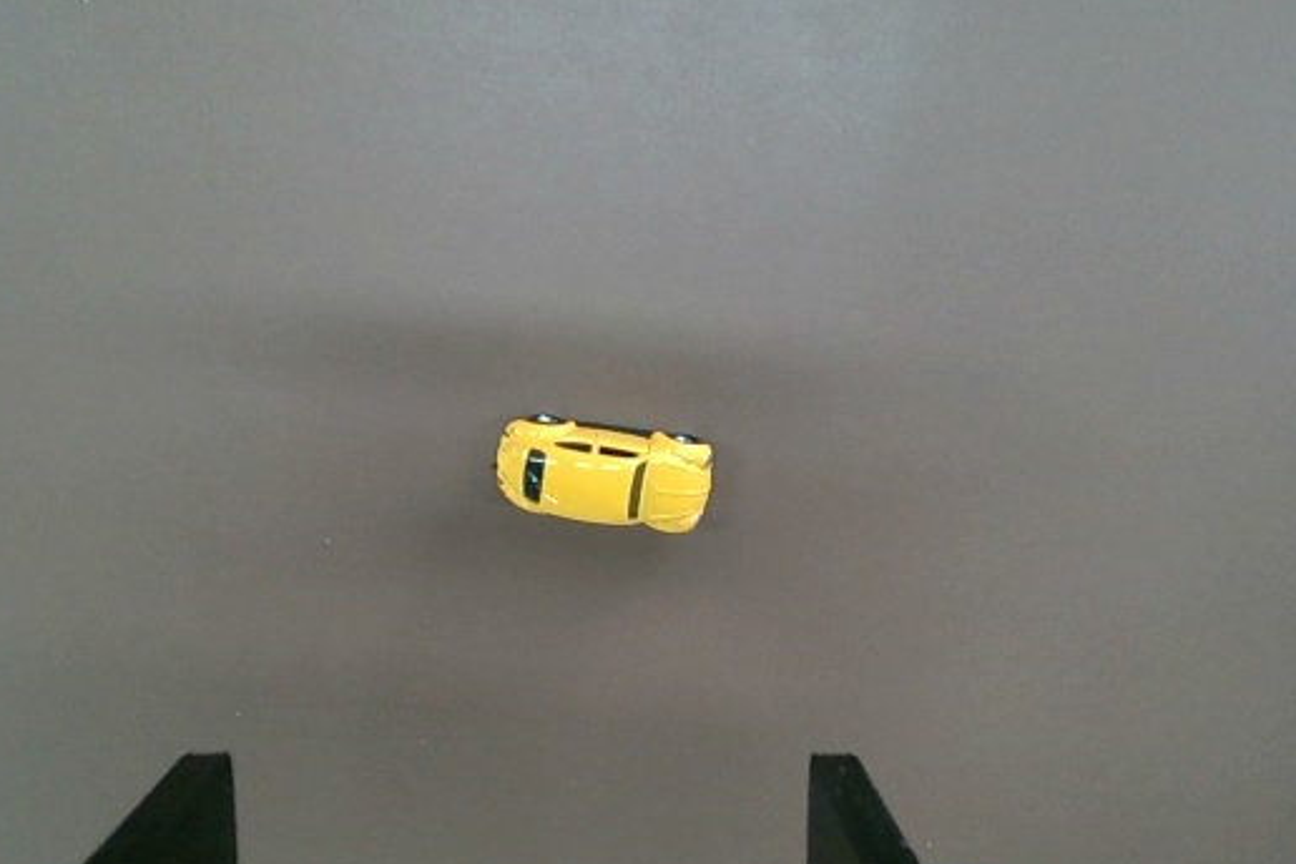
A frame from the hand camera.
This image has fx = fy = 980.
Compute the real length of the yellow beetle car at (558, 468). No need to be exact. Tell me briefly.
Around 10 centimeters long.

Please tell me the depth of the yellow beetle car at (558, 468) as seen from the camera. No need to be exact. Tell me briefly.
Its depth is about 46 centimeters.

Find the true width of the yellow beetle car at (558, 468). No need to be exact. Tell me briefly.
It measures about 5 centimeters.

